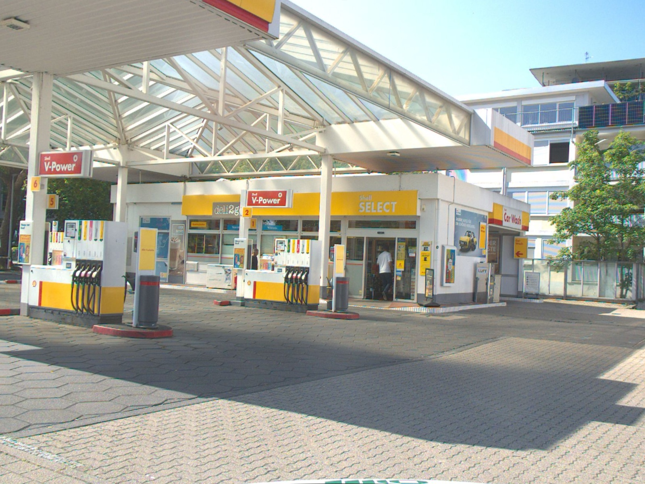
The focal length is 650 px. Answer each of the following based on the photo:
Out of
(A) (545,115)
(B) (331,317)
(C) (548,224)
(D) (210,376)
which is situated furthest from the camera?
(A) (545,115)

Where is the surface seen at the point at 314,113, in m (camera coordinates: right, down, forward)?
(-0.27, -4.19, 22.36)

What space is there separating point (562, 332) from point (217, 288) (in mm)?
14030

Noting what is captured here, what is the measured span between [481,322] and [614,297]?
1864cm

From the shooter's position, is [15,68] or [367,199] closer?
[15,68]

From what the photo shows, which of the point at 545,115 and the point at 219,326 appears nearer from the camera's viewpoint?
the point at 219,326

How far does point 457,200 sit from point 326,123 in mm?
5296

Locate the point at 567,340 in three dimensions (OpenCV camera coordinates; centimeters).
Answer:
(522, 200, 1374)

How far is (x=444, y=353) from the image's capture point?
11.5m

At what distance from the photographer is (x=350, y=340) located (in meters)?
12.8

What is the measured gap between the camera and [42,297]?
13.4 m

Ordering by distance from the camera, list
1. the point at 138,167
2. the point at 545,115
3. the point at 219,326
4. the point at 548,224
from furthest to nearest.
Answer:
the point at 545,115 → the point at 548,224 → the point at 138,167 → the point at 219,326

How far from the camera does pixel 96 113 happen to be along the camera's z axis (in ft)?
88.2

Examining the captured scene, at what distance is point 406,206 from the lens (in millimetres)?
21945

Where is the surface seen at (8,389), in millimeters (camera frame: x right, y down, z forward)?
(-3161, 1408, 6653)

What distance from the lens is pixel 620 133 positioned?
32.7 metres

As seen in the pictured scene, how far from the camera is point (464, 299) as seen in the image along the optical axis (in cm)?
2400

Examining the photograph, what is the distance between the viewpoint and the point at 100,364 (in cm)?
838

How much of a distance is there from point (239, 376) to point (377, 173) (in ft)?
67.1

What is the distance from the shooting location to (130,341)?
10.9 metres

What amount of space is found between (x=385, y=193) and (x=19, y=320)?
13.0 metres

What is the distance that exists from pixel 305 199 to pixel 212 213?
4736 mm

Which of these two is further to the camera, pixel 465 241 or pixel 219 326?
pixel 465 241
